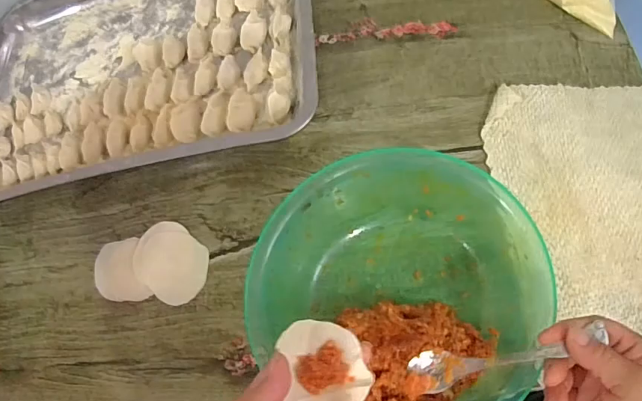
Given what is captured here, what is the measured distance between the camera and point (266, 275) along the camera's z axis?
352 millimetres

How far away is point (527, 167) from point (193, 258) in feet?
1.09

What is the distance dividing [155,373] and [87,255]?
15.5 centimetres

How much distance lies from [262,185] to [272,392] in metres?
0.24

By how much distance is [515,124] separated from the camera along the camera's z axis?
0.43m

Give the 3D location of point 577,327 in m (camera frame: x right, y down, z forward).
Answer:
(0.167, 0.079, 0.258)

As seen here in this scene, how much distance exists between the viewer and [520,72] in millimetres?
455

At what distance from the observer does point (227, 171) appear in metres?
0.46

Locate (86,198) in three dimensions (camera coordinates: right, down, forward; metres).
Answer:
(-0.272, -0.010, 0.485)

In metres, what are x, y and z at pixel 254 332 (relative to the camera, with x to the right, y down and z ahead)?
(-0.052, 0.101, 0.345)

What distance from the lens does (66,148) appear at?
477 mm

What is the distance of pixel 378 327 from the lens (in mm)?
347

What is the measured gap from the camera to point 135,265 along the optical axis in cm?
44.1

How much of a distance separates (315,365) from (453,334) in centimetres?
13.8

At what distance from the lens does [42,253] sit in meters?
0.47

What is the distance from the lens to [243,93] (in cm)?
46.7
